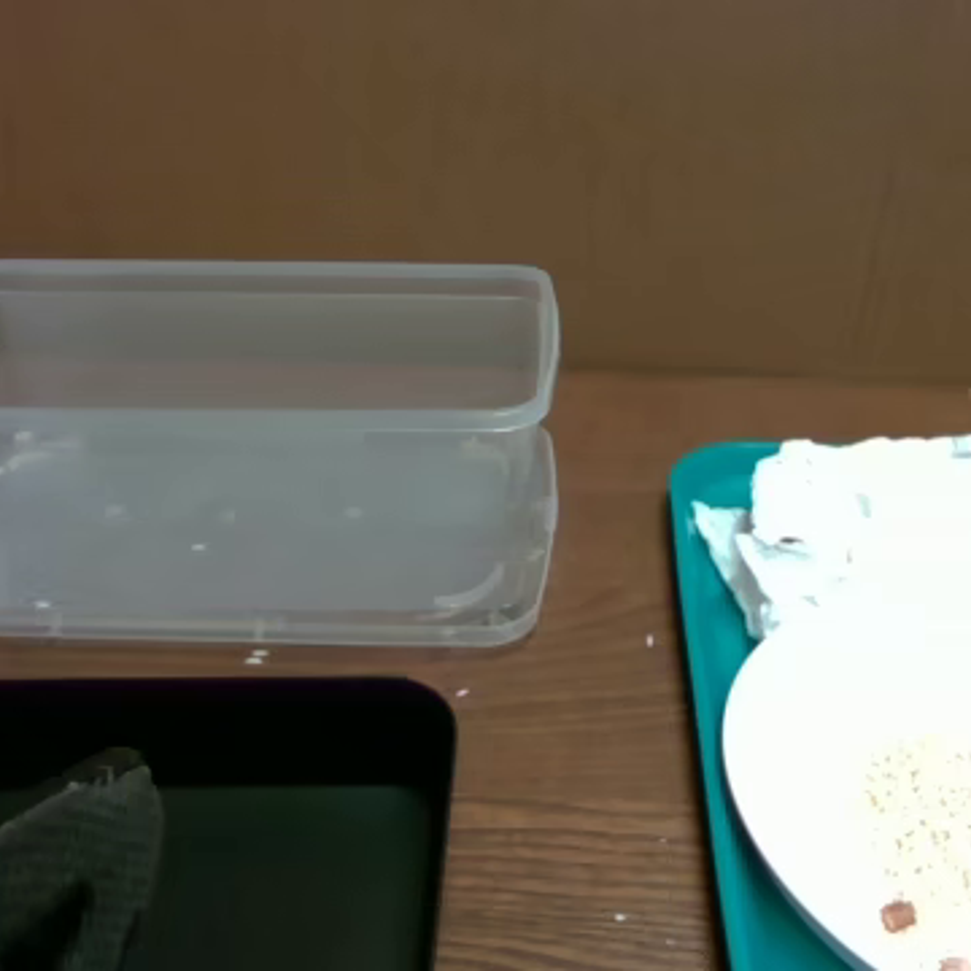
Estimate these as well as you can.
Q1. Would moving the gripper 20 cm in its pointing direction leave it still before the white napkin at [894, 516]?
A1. Yes

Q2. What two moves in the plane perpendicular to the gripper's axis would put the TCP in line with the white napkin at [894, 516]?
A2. Right by 13.8 cm, then down by 11.0 cm

